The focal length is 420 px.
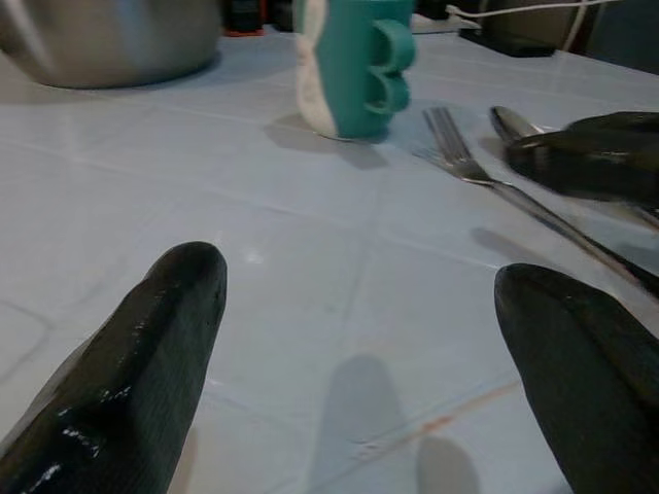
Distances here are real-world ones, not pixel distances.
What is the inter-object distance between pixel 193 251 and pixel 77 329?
103 millimetres

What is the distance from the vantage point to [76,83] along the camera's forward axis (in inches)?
15.36

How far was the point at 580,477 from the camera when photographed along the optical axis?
70mm

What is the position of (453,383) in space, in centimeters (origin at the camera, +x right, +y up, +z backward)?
(4.2, -4.9, -14.7)

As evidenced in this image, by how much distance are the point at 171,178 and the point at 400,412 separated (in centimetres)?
19.8

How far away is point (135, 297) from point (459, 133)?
302 millimetres

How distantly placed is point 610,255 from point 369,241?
12.0 cm

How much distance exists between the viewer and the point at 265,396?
141 millimetres

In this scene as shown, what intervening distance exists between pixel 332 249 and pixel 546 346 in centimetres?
13.4

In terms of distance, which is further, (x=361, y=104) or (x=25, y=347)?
(x=361, y=104)

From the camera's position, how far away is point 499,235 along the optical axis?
0.218 m

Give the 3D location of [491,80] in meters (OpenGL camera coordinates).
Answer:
(0.174, 0.180, -0.457)

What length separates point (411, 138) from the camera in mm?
313

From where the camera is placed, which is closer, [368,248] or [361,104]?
[368,248]

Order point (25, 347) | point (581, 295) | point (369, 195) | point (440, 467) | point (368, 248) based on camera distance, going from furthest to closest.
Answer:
point (369, 195), point (368, 248), point (25, 347), point (440, 467), point (581, 295)

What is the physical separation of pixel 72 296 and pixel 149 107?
239 mm

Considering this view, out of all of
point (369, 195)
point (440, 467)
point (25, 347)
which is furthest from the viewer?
point (369, 195)

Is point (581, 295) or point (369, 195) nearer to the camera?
point (581, 295)

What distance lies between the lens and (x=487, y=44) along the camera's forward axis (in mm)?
609

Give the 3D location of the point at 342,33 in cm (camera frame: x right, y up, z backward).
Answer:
(0.6, 12.7, -24.9)

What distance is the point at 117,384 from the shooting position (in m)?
0.057

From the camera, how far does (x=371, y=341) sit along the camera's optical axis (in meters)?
0.160

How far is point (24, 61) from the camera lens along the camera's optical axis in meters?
0.381
